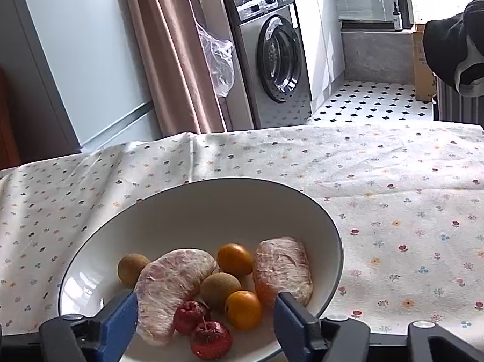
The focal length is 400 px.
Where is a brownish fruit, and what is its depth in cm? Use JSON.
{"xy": [131, 264], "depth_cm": 31.3}
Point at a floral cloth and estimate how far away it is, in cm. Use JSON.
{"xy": [444, 239], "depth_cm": 27.7}
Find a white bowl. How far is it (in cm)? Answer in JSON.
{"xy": [211, 213], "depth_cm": 35.5}
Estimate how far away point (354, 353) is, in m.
0.077
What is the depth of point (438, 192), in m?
0.325
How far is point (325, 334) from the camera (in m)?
0.094
